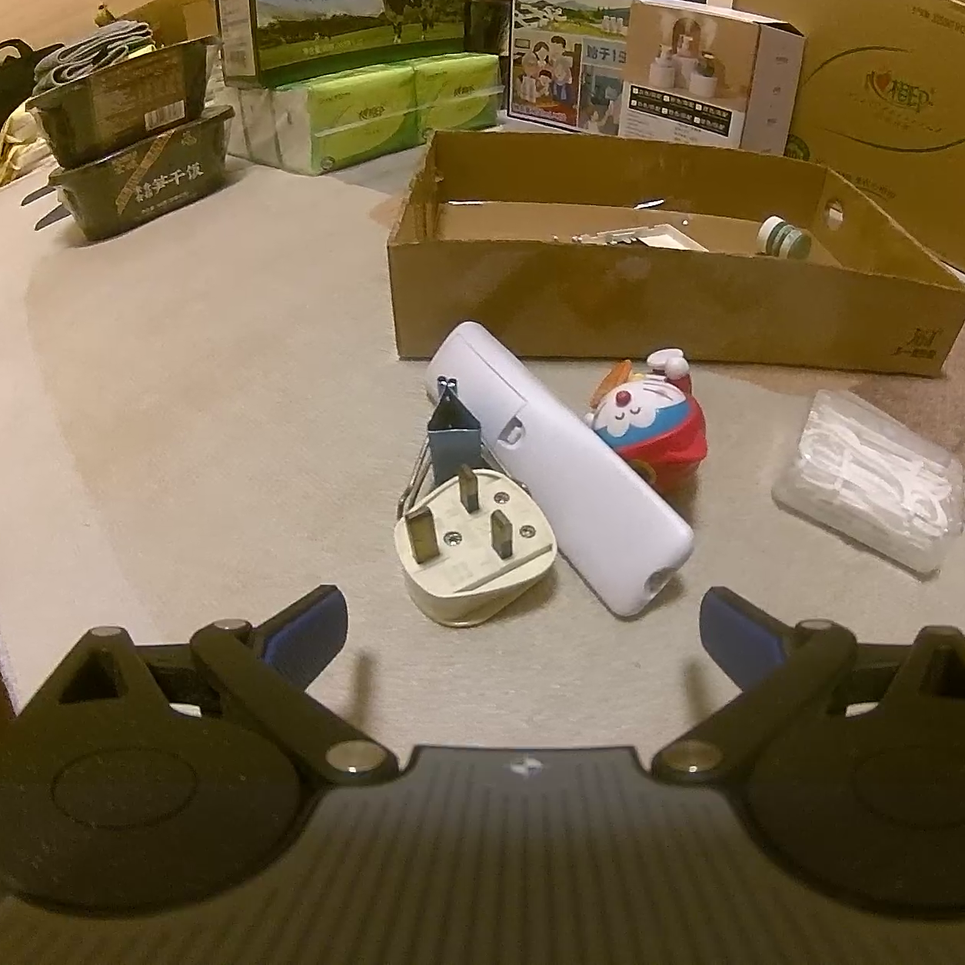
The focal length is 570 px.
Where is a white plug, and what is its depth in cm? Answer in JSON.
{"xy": [478, 540], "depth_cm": 18.7}
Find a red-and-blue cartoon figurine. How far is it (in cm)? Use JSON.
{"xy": [649, 418], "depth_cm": 20.1}
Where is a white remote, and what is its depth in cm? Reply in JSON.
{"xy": [623, 540], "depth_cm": 18.8}
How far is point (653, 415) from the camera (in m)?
0.202
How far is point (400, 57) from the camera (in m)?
0.531
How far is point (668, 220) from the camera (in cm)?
42.6
